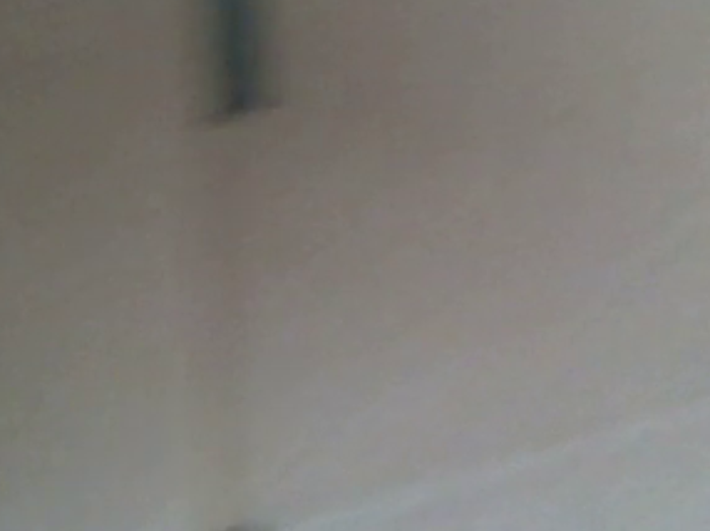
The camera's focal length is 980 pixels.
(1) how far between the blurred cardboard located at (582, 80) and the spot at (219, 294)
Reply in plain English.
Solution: Roughly 83 mm in a straight line.
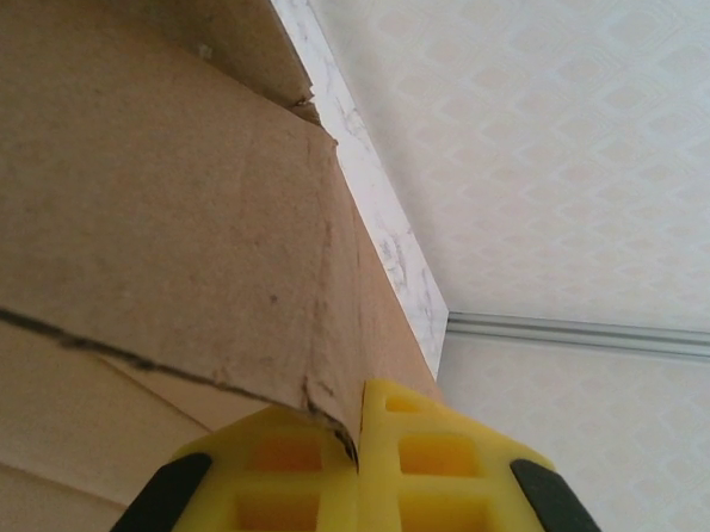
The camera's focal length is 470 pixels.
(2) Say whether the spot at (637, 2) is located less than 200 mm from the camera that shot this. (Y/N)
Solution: N
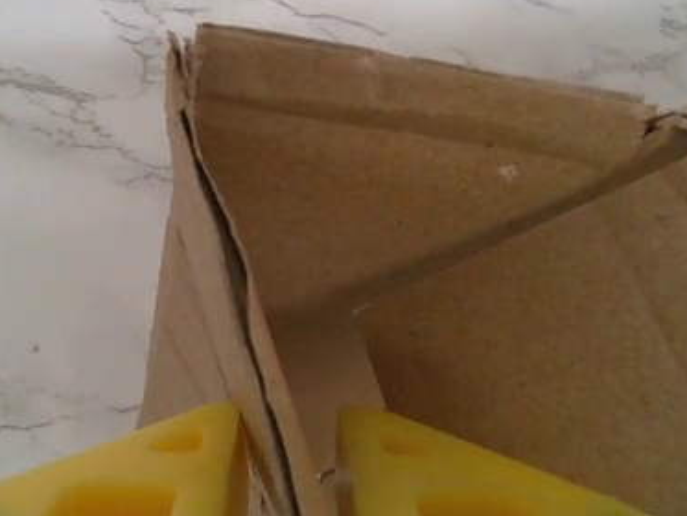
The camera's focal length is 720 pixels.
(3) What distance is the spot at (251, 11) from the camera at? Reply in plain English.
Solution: The camera is 277 mm from the spot at (251, 11).
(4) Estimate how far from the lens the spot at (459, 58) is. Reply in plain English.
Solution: I'd say 298 mm.
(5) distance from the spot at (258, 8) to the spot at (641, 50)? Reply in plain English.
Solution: Around 179 mm.
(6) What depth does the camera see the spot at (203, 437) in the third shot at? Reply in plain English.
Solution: Looks like 81 mm.
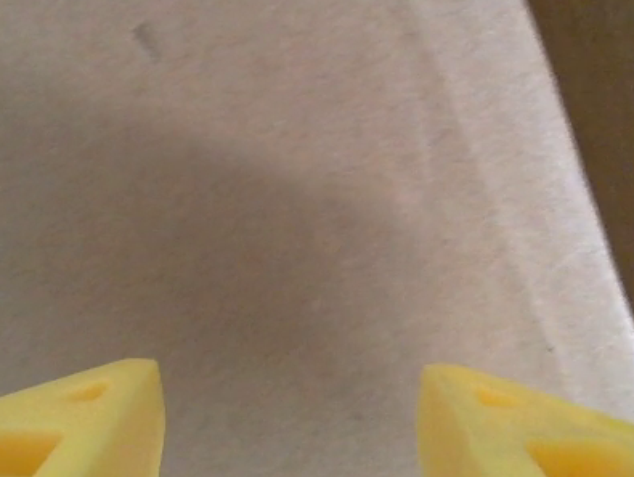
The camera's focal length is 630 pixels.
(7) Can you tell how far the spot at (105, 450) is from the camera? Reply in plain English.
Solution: 69 mm.
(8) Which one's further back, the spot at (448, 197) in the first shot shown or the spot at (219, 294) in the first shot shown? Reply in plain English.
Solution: The spot at (448, 197) in the first shot shown.
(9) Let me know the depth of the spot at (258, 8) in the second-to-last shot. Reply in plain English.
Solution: Roughly 279 mm.
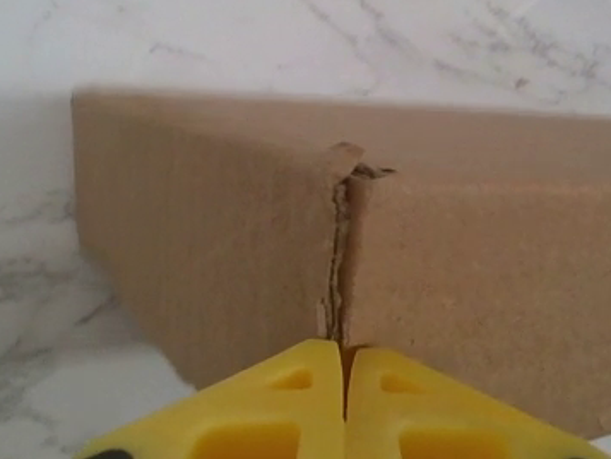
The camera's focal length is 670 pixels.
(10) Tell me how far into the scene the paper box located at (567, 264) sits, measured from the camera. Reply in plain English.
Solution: It's about 115 mm away.
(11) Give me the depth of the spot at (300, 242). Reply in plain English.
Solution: 99 mm from the camera.
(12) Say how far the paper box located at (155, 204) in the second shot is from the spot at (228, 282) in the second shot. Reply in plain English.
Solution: Roughly 14 mm.
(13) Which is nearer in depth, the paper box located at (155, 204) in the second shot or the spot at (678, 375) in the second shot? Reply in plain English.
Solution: Looks like the paper box located at (155, 204) in the second shot.
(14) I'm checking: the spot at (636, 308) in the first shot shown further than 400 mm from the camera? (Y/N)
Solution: N
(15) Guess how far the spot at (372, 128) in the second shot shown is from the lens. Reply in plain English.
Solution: 478 mm, roughly.
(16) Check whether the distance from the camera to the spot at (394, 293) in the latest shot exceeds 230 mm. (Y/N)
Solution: N
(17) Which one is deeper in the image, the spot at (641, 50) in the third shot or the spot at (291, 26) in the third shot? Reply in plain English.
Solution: Looks like the spot at (641, 50) in the third shot.
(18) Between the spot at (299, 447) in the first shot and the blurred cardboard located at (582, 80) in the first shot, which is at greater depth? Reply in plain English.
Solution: The blurred cardboard located at (582, 80) in the first shot lies farther out.
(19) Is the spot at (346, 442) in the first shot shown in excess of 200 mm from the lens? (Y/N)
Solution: N
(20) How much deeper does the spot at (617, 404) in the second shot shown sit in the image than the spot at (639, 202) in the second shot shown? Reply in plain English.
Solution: Approximately 217 mm.
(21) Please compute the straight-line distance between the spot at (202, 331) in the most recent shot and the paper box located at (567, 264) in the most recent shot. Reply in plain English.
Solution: Around 73 mm, point to point.
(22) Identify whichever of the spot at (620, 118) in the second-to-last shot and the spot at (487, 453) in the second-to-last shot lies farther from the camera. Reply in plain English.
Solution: Probably the spot at (620, 118) in the second-to-last shot.
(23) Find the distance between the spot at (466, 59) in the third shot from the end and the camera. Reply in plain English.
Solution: Close to 299 mm.
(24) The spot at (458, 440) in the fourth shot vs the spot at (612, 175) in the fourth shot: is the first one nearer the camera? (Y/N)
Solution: Y
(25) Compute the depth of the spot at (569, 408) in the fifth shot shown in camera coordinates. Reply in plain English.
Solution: It's roughly 126 mm from the lens.
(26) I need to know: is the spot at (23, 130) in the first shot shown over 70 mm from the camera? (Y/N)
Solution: Y
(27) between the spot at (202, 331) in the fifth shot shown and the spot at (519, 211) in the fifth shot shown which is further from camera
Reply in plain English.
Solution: The spot at (202, 331) in the fifth shot shown is farther.
